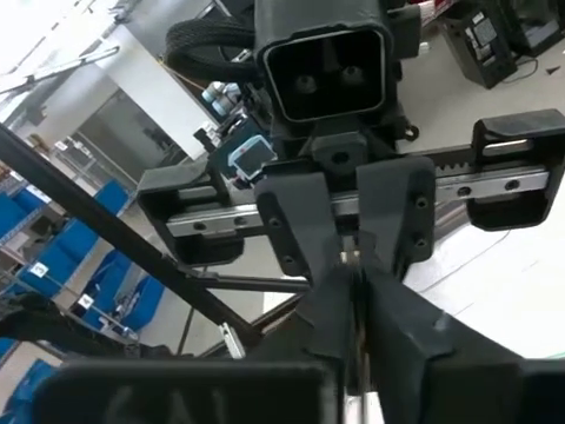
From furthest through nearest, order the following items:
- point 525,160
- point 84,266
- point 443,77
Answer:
point 84,266
point 443,77
point 525,160

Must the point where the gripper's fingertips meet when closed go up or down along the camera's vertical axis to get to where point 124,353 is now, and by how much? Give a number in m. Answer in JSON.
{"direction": "down", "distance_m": 0.283}

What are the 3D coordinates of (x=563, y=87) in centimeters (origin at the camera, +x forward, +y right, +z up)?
(206.4, 163.5, 72.5)

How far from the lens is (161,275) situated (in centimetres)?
72.0

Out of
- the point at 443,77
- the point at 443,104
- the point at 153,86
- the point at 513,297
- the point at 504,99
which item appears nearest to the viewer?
the point at 513,297

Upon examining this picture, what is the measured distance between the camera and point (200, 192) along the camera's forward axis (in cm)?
17.8

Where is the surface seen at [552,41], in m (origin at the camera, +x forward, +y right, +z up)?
(2.444, 1.857, 1.172)

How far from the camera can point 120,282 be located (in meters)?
4.049

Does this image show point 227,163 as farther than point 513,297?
Yes

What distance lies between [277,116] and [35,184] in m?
0.604

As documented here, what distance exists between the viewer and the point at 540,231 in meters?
0.547

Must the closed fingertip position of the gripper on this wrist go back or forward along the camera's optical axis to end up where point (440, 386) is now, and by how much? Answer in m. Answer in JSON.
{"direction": "back", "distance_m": 0.056}

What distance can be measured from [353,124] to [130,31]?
222.56 inches

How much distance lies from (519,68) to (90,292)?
4068 mm

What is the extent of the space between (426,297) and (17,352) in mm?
3804

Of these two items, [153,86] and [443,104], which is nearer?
[443,104]

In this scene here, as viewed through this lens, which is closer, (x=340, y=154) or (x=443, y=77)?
(x=340, y=154)

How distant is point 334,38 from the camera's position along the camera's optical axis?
0.136m

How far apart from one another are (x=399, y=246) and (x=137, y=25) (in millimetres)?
5673

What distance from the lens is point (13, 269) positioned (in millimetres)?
3321

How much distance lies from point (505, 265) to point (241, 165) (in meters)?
2.385

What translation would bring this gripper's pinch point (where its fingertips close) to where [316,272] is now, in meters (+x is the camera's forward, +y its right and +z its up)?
(0.047, -0.006, -0.006)

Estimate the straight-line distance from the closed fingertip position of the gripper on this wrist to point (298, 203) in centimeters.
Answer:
5.5

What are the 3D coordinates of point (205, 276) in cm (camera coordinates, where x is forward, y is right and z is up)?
(74.0, -14.5, -12.3)

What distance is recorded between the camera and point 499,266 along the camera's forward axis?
556 mm

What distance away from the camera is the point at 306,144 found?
16.7 cm

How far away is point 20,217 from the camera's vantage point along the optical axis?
3.537 m
